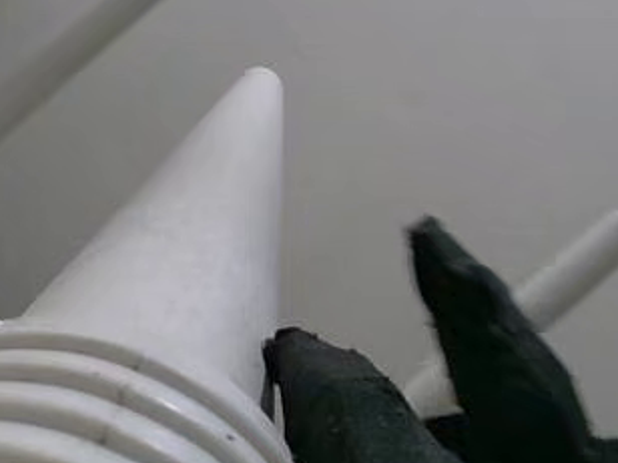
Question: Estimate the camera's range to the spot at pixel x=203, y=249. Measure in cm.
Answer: Its depth is about 11.3 centimeters.

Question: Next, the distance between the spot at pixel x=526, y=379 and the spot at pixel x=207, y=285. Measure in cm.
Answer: Estimated: 11.0 centimeters.

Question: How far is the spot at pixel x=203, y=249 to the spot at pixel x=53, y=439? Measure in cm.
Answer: 5.3 centimeters or so.

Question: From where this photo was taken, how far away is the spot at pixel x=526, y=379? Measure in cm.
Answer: 18.9 centimeters or so.

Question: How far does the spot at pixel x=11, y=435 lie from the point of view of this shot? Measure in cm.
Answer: It's about 6.2 centimeters away.

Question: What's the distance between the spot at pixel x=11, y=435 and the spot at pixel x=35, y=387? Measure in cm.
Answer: It's about 0.4 centimeters.

